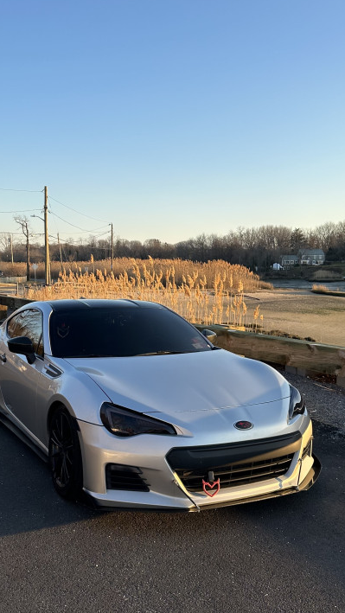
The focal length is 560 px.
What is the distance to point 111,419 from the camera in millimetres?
3644

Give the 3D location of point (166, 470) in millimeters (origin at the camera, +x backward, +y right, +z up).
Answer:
(-3399, -37, -998)

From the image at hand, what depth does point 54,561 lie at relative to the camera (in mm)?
3232

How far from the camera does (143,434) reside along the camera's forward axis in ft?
11.5

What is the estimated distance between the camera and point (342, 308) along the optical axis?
27.2 m

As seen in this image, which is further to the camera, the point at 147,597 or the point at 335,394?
the point at 335,394

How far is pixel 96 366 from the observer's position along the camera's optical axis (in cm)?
440

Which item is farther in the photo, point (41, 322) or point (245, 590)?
point (41, 322)

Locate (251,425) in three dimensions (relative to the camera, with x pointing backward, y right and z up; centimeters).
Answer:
(-361, 51, -77)

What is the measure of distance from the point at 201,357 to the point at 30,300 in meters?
10.4

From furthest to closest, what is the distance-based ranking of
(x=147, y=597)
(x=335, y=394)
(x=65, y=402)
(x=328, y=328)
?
(x=328, y=328) > (x=335, y=394) > (x=65, y=402) > (x=147, y=597)

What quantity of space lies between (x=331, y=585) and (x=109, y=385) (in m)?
1.87

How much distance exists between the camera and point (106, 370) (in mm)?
4284

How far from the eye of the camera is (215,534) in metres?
3.59

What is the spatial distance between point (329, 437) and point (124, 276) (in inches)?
382

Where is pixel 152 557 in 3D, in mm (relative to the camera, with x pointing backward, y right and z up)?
(-3306, -118, -1486)

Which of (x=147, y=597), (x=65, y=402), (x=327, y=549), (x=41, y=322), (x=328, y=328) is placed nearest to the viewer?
(x=147, y=597)

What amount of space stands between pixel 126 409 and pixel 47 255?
43123mm

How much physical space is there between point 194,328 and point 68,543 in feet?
8.58

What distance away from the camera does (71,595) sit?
2.90 metres

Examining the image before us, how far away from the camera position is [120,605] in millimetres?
2818

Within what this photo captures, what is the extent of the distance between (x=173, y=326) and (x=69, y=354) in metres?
1.15
